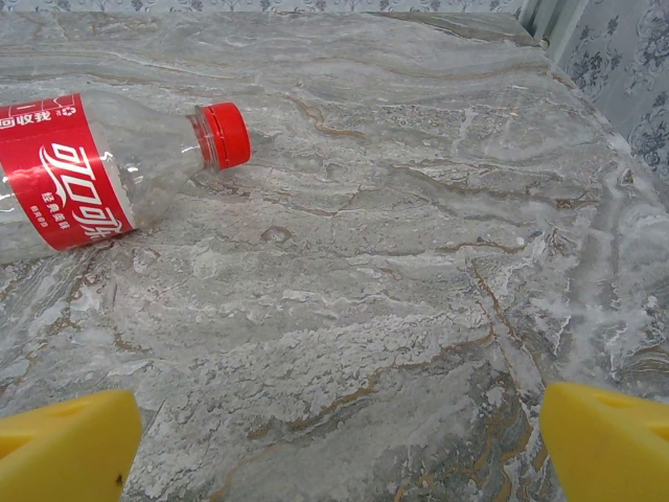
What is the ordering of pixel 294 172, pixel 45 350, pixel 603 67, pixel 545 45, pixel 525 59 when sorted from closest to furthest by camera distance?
1. pixel 45 350
2. pixel 294 172
3. pixel 525 59
4. pixel 603 67
5. pixel 545 45

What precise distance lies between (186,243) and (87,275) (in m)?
0.045

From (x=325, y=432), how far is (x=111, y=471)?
78mm

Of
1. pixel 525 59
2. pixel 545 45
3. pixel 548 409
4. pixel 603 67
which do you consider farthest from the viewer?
pixel 545 45

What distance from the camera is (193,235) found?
0.199m

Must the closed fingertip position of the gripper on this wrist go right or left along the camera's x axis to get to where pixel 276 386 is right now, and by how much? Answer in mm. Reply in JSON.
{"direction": "left", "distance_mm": 24}

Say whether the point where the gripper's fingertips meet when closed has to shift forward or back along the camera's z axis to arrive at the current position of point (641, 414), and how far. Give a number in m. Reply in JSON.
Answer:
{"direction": "back", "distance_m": 0.021}

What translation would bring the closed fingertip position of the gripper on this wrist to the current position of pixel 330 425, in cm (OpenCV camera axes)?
(-0.3, 2.8, 5.5)

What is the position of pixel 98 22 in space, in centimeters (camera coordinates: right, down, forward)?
(-19.6, -19.0, 33.5)

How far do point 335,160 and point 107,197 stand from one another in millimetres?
124

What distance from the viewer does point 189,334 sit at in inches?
6.58

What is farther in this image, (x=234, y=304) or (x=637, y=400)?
(x=234, y=304)

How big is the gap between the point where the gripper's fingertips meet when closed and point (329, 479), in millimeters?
60

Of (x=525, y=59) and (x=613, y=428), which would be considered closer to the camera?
(x=613, y=428)

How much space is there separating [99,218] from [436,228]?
155 millimetres

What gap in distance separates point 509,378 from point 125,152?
0.179 meters

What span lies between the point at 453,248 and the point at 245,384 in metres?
0.116

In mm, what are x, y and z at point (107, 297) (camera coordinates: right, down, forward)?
(-99, 20, 176)

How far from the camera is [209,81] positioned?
28.7 cm

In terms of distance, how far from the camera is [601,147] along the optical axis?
26.1cm

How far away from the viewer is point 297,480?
0.447ft

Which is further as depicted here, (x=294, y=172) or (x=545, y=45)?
(x=545, y=45)

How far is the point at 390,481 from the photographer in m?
0.137

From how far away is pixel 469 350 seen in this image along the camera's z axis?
169 millimetres

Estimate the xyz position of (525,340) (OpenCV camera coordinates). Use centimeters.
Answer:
(8.1, 3.8, 17.3)

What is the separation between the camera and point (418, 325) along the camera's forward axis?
0.573 feet

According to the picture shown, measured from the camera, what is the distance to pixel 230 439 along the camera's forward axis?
0.469ft
